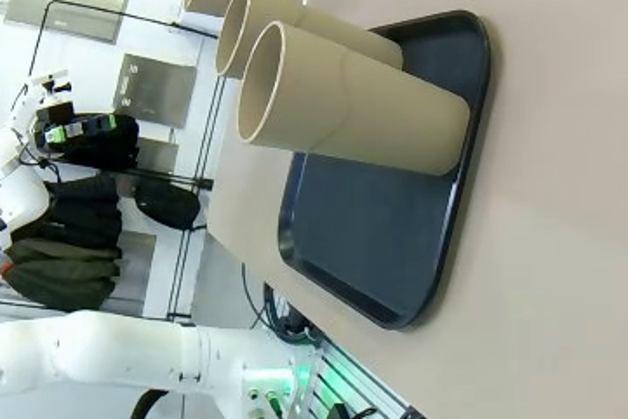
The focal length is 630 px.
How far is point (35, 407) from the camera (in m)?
4.023
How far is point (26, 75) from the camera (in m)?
3.608
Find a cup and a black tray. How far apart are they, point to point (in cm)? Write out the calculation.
Cup: at (315, 96), depth ≈ 38.8 cm
Black tray: at (366, 228), depth ≈ 58.9 cm
Difference in the image plane ≈ 7.4 cm
Depth difference = 58.9 - 38.8 = 20.1 cm
Straight-line distance = √(difference in the image plane² + depth difference²) = √(7.4² + 20.1²) = 21.4 cm
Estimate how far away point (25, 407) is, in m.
3.990
